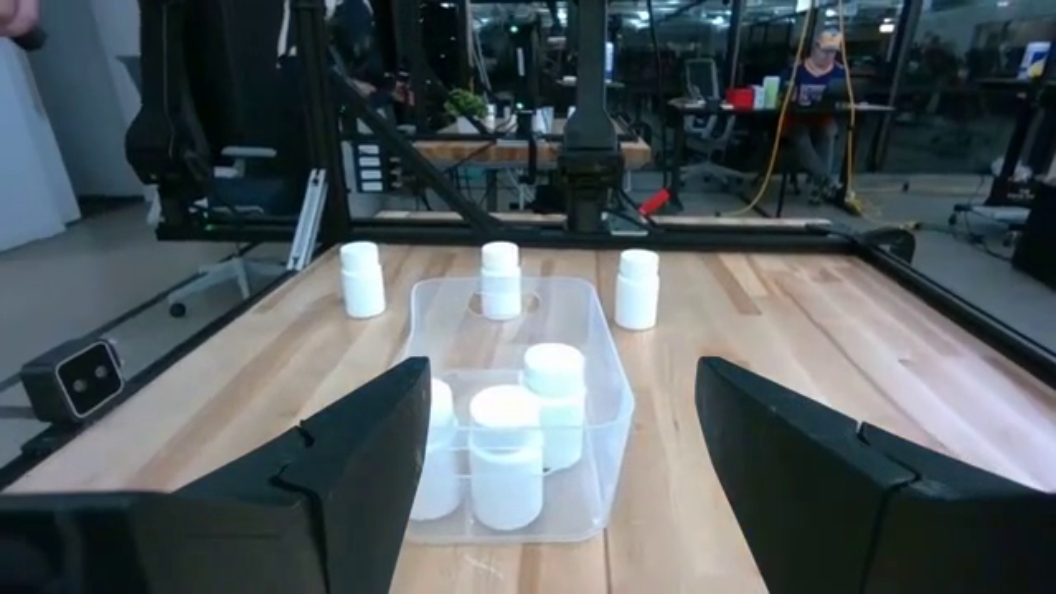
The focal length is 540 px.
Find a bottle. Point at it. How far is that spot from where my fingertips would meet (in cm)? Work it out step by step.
Where the fingertips would meet: pixel (578, 389), depth ≈ 10.9 cm
Bottle: pixel (639, 261), depth ≈ 49.7 cm
Forward = object depth - fingertip depth = 49.7 - 10.9 = 38.8 cm
Right of the fingertips ≈ 9.4 cm
Down from the fingertips ≈ -5.3 cm
Total distance = √(forward² + right² + down²) = √(38.8² + 9.4² + (-5.3)²) = 40.3 cm
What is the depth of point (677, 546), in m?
0.279
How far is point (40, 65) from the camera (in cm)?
325.1
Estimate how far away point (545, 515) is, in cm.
28.0
